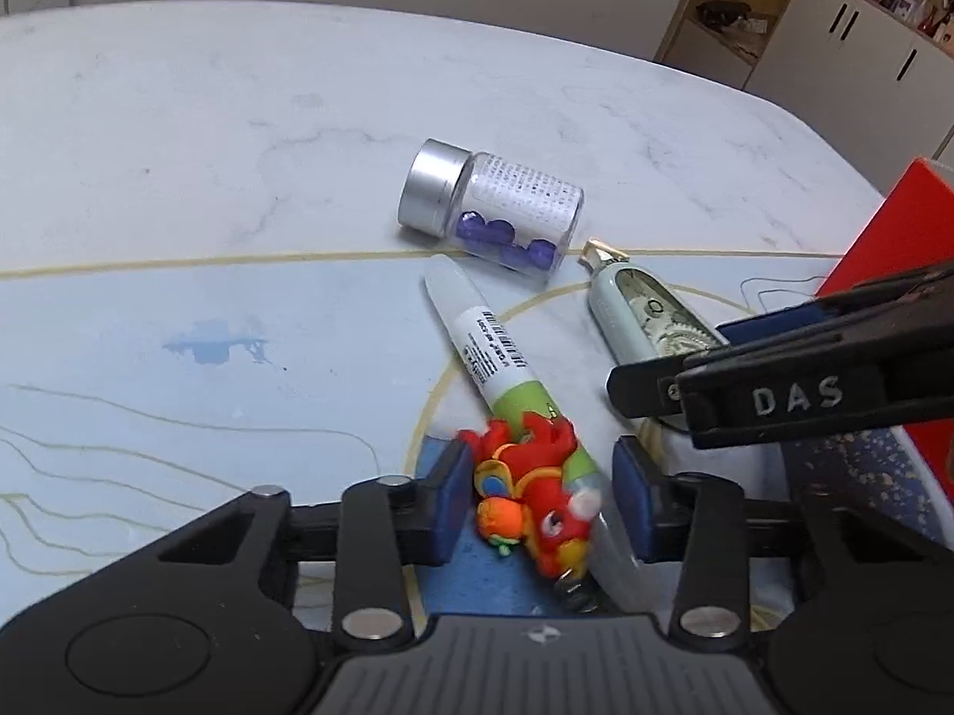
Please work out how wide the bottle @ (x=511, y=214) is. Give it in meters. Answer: 0.039 meters.
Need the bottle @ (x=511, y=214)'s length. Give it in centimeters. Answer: 6.7 centimeters.
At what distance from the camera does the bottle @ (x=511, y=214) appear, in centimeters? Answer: 21.7 centimeters.
